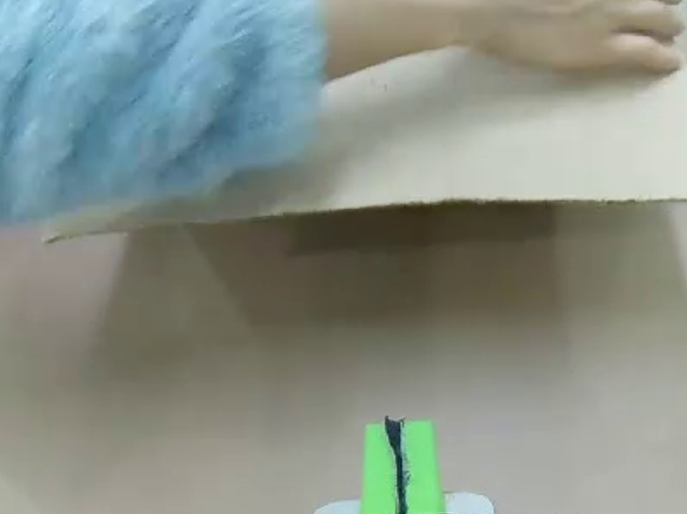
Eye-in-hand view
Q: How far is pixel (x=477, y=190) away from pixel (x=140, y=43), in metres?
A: 0.14 m
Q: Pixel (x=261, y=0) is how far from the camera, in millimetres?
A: 212 mm
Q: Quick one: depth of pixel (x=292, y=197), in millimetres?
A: 276 mm
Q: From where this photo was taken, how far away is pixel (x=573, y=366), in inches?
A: 12 in
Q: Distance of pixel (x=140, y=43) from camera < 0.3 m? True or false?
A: true
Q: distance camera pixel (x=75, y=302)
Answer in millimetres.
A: 391 mm
